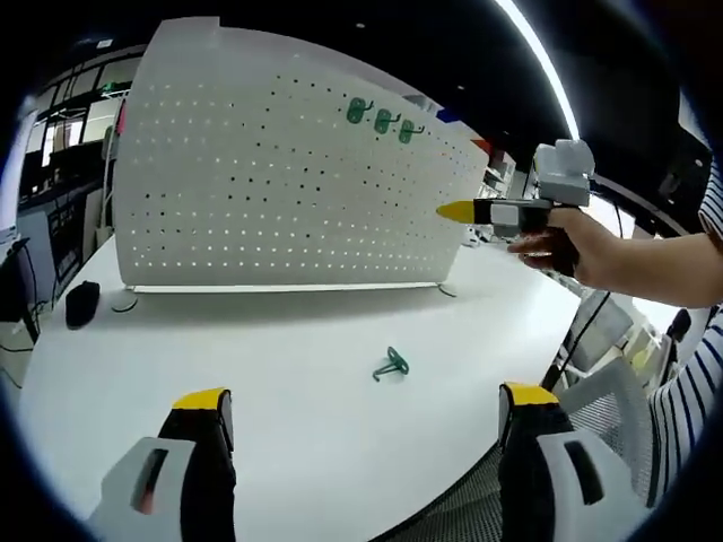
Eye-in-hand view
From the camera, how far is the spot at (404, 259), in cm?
50.2 cm.
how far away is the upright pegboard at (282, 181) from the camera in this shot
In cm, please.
30.7 cm.
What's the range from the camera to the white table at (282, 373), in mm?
244 mm.
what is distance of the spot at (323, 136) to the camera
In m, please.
0.300 m.
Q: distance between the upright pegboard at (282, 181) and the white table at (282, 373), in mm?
254 mm.
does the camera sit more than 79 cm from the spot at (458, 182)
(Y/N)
N.
